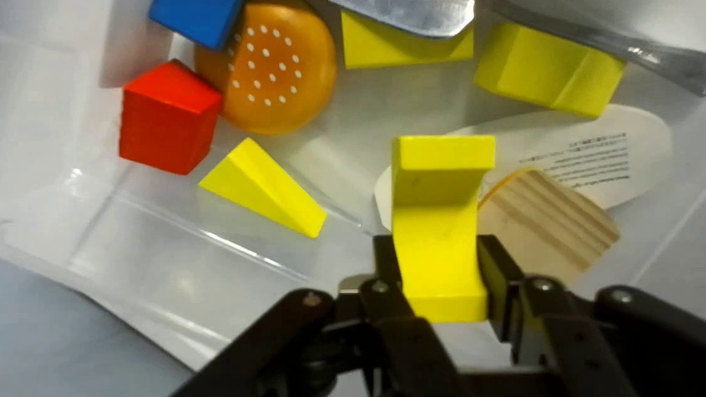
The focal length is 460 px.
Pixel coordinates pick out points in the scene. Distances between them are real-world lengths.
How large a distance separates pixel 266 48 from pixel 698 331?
19.3 centimetres

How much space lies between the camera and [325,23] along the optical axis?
0.23 meters

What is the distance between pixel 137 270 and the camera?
1.057 feet

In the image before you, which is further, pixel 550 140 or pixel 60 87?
pixel 60 87

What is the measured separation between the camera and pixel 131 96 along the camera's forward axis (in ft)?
0.67

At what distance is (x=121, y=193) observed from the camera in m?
0.30

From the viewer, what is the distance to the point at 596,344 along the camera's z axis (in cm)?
9.3

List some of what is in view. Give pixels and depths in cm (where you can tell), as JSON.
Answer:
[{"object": "yellow block", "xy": [438, 226], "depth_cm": 16.8}, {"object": "clear bin", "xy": [352, 125]}, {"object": "yellow wedge", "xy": [263, 188], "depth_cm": 23.7}]

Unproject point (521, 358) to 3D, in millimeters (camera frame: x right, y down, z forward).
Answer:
(45, 43, 124)

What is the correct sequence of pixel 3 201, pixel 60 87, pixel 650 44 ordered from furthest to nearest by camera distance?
pixel 3 201 → pixel 60 87 → pixel 650 44

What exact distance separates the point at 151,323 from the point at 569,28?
0.33 metres

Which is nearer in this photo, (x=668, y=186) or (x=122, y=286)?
(x=668, y=186)

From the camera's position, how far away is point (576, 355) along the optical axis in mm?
90

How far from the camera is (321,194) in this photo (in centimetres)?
27.3

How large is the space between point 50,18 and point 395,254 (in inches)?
9.81

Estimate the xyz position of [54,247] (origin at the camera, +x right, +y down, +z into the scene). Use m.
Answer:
(-0.211, 0.035, 0.329)

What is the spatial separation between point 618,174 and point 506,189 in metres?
0.06

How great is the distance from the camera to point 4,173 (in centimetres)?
31.4
